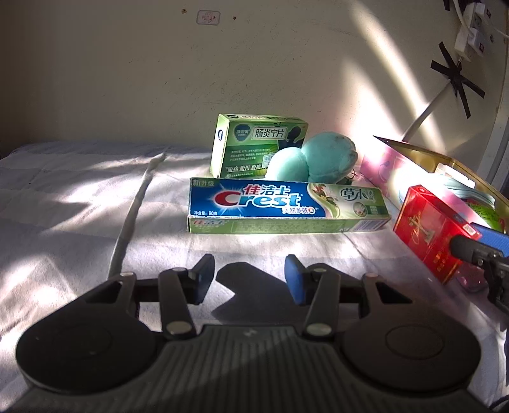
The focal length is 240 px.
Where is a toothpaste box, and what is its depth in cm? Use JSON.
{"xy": [221, 205], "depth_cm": 18.8}
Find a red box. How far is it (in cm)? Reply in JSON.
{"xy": [426, 224], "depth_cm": 18.8}
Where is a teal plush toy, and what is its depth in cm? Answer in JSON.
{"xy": [326, 158], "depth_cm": 22.9}
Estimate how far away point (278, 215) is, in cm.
19.2
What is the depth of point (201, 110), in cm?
35.0
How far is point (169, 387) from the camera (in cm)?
3.9
